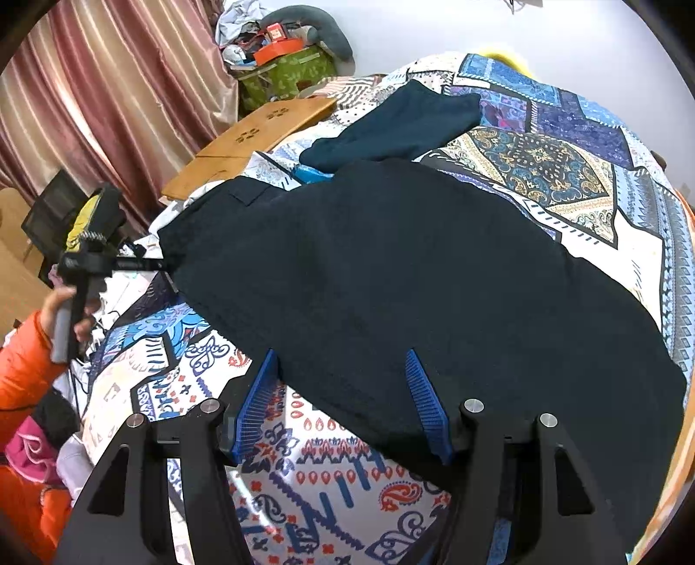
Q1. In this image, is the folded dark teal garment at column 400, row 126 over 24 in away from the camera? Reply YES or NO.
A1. NO

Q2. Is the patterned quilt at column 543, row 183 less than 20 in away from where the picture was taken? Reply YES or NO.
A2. YES

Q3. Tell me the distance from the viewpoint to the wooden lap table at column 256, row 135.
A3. 24.7 in

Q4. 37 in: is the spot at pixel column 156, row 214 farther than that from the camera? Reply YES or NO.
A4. YES

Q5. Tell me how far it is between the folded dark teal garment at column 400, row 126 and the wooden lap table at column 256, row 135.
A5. 17.2 in

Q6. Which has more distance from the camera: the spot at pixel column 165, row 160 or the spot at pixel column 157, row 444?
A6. the spot at pixel column 165, row 160

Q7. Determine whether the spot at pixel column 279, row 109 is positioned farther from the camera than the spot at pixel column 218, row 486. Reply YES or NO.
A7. YES

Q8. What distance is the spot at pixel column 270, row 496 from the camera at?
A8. 3.2 in

